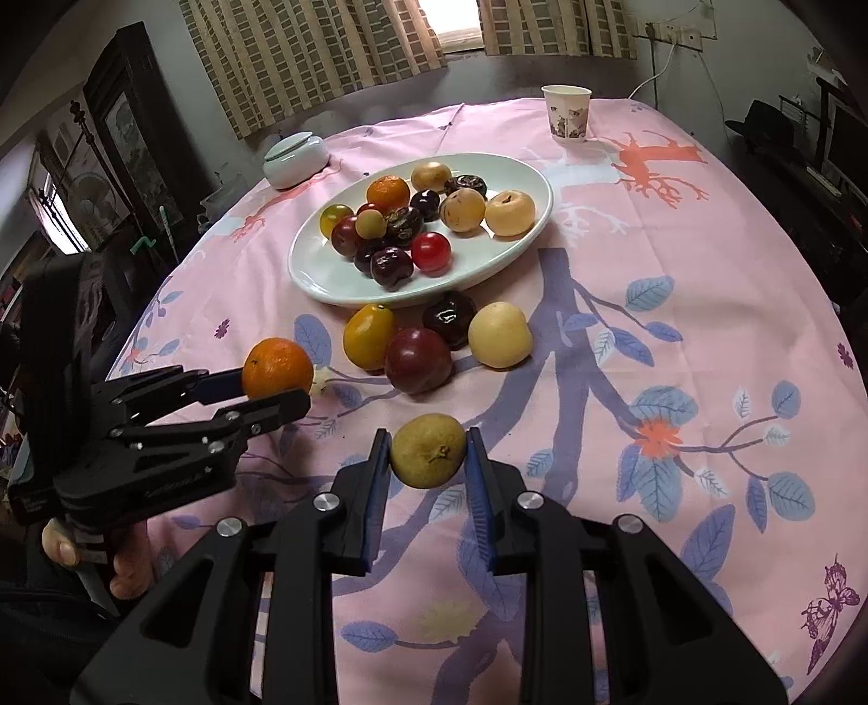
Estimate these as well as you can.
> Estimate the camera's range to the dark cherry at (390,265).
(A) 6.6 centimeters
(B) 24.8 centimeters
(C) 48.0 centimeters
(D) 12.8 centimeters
B
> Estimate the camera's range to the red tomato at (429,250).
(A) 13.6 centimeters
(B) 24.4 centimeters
B
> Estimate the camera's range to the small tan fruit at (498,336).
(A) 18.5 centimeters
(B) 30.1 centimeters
A
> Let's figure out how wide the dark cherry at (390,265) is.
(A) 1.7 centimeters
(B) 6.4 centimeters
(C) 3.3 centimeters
C
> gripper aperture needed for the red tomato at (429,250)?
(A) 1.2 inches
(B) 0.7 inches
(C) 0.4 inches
A
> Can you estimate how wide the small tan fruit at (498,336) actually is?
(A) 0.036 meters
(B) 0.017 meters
A
